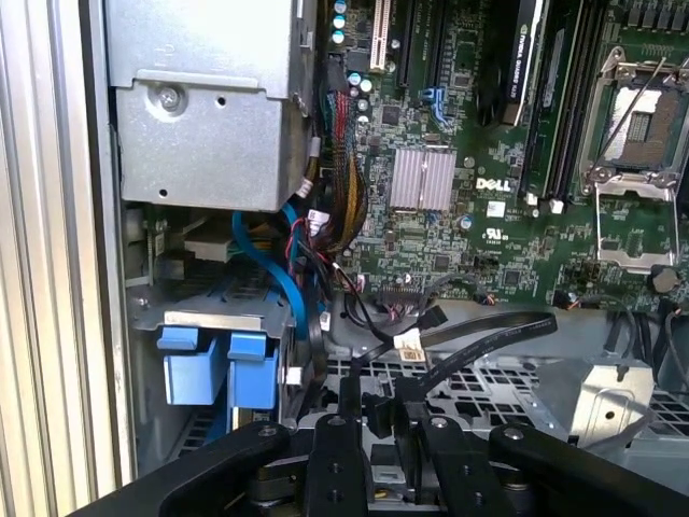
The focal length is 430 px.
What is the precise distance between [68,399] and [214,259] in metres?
0.253

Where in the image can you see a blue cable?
(282,279)

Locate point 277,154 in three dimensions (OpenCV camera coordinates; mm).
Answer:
(-26, -42, 165)

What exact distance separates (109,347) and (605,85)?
1.134 ft

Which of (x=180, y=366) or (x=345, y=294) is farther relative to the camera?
(x=345, y=294)

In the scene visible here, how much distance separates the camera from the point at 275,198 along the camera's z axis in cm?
16.9

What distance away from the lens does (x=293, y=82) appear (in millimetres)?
170

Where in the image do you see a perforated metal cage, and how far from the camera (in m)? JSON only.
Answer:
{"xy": [506, 380], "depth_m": 0.340}

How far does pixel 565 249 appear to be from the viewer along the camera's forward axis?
0.328 metres

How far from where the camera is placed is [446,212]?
316mm

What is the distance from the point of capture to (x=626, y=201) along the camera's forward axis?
318 millimetres

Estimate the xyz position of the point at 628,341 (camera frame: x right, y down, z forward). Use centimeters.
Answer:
(24.1, 6.7, 35.8)

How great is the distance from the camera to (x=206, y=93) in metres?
0.158

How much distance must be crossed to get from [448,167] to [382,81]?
0.244ft

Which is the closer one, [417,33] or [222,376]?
[222,376]

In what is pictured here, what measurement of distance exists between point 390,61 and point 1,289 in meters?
0.355

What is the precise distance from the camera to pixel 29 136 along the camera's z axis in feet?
1.037

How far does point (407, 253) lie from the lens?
32.5 centimetres

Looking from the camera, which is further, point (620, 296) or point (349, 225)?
point (620, 296)
